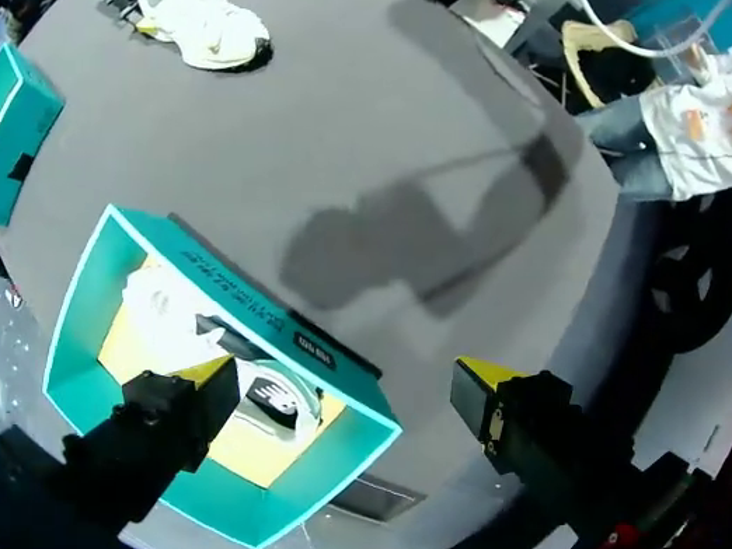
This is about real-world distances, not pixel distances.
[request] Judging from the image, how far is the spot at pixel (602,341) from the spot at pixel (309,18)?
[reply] About 205.5cm.
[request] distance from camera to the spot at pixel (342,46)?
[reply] About 36.3cm.
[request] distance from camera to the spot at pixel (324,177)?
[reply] About 37.5cm.
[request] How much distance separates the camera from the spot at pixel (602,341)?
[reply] About 137.6cm.
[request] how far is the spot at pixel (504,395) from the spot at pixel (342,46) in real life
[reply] About 49.0cm.
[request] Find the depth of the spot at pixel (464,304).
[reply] About 42.2cm.
